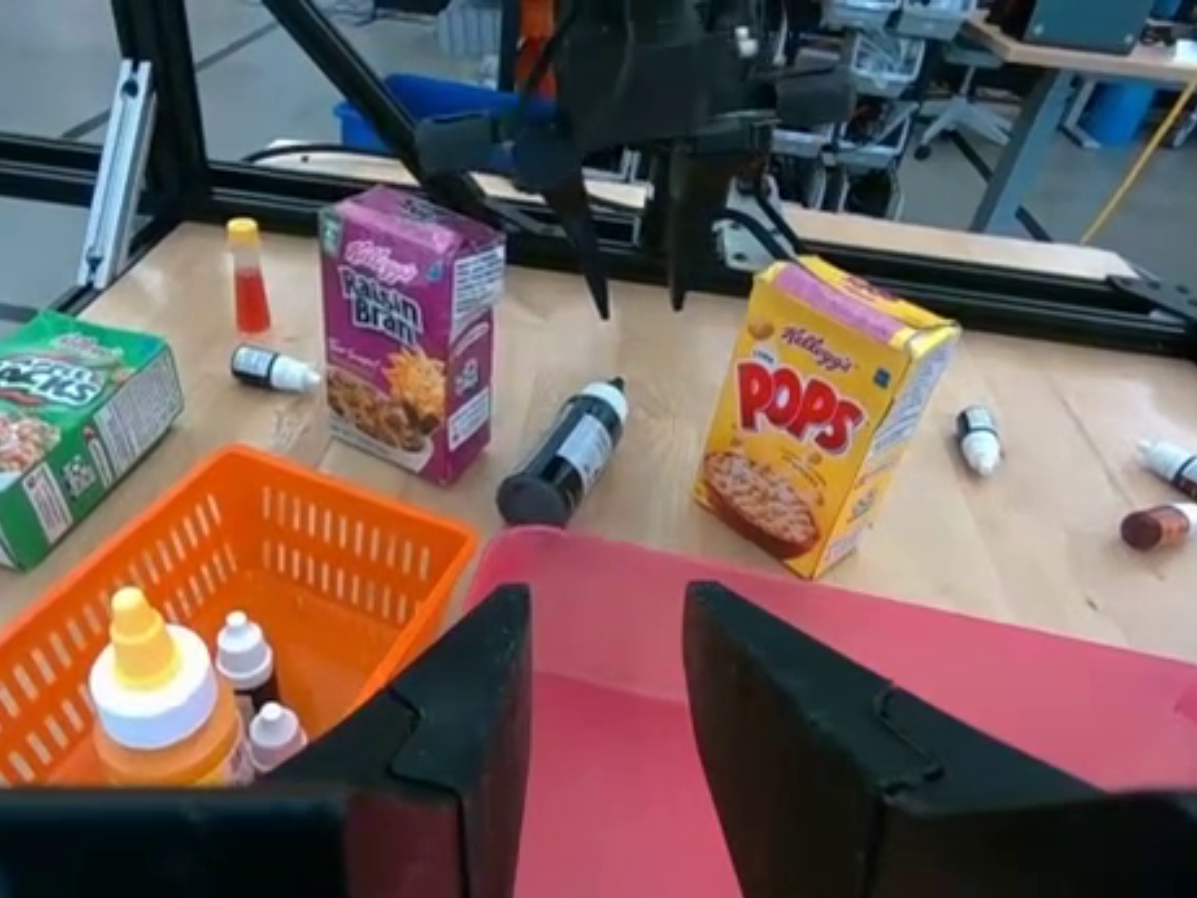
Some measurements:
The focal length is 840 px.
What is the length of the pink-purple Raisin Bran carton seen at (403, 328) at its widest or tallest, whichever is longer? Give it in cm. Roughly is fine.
13
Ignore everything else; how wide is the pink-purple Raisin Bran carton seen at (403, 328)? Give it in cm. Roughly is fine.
8
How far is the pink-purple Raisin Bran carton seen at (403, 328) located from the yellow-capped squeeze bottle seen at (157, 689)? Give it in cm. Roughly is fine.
21
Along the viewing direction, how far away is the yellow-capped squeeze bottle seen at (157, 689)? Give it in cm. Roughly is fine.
20
